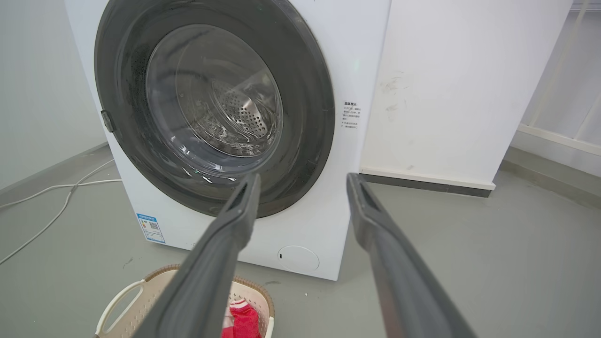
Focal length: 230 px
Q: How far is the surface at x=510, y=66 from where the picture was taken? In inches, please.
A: 31.4 inches
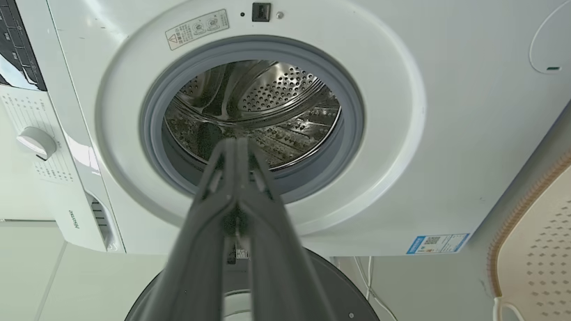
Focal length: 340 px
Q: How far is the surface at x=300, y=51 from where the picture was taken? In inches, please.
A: 17.3 inches
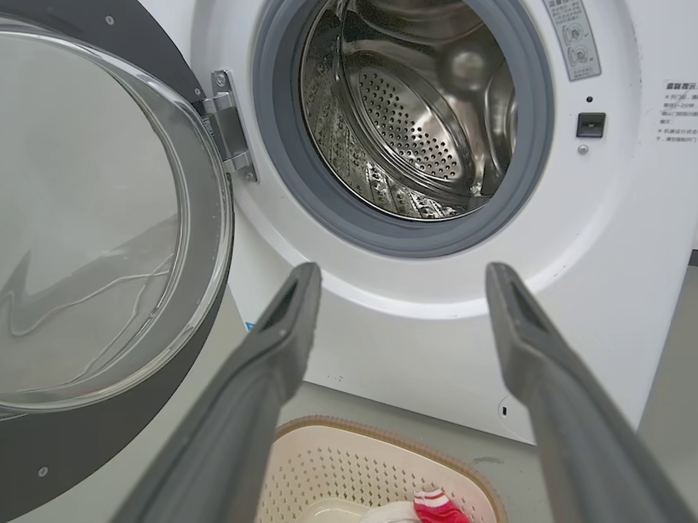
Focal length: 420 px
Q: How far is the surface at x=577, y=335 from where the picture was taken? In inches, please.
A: 17.5 inches
